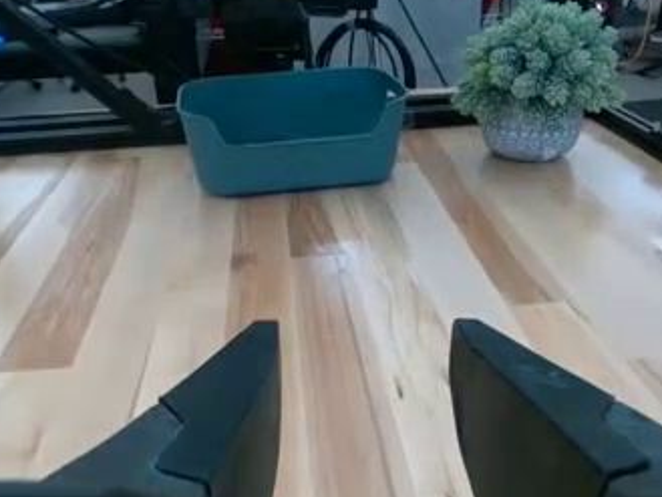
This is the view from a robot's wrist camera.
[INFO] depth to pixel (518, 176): 62.1 centimeters.
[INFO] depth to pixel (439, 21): 201.7 centimeters.
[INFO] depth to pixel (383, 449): 30.7 centimeters.
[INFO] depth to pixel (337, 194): 59.1 centimeters.
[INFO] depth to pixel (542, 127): 61.3 centimeters.
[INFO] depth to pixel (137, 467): 6.0 centimeters.
